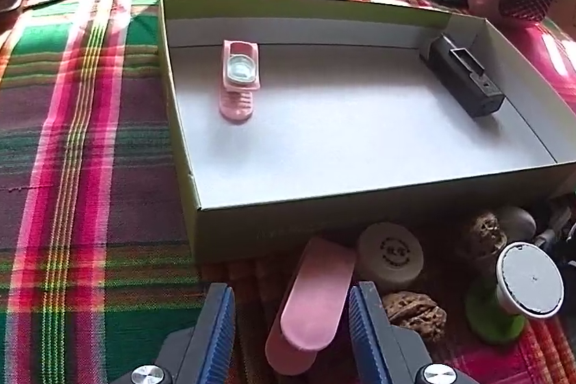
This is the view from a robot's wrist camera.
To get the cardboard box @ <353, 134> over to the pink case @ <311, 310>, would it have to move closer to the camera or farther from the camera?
closer
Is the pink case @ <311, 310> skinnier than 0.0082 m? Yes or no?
No.
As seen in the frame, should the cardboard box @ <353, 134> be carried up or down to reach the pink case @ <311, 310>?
down
